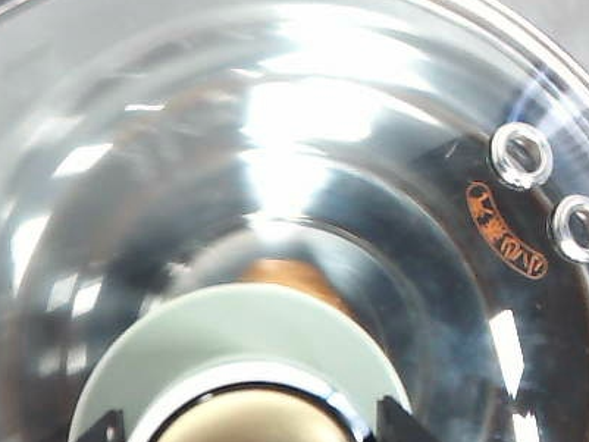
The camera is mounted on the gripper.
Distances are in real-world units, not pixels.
Prompt: For the log: distance between the spot at pixel x=344, y=243 and the spot at pixel x=388, y=356? No need to be exact.
Response: 53 mm

Prompt: Quick one: the spot at pixel x=243, y=320 or the spot at pixel x=388, y=356, which is farther out from the camera?
Response: the spot at pixel x=388, y=356

Prompt: Does the spot at pixel x=551, y=30 lie beyond 300 mm of the camera?
Response: yep

Prompt: Distance of the spot at pixel x=285, y=356 from the lens? No need to be exact.
Response: 120 mm

